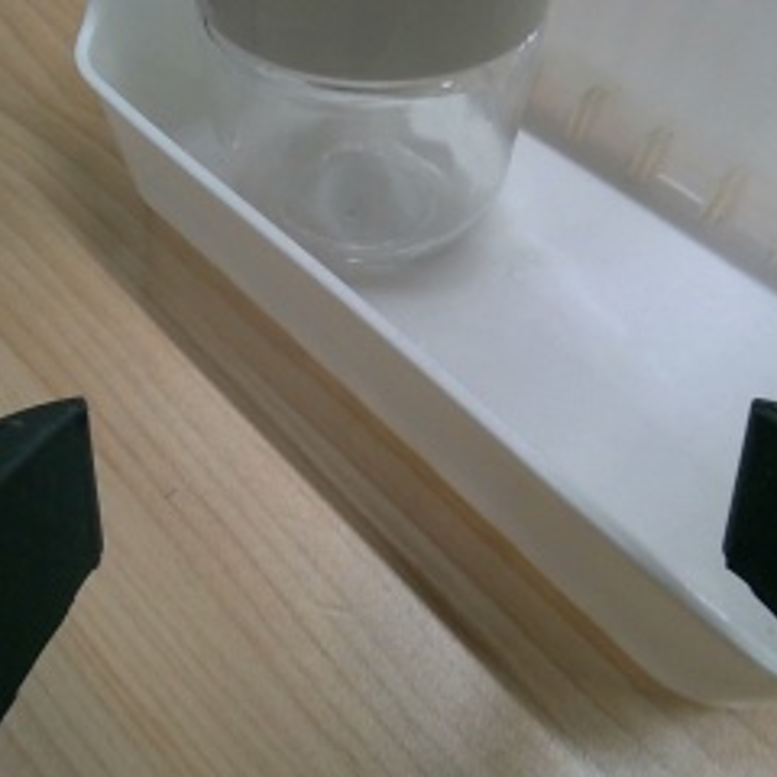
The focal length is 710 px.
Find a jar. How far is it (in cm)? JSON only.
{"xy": [377, 147], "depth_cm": 15.3}
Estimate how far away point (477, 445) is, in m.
0.13
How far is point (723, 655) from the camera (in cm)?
11.2
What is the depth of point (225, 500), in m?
0.17
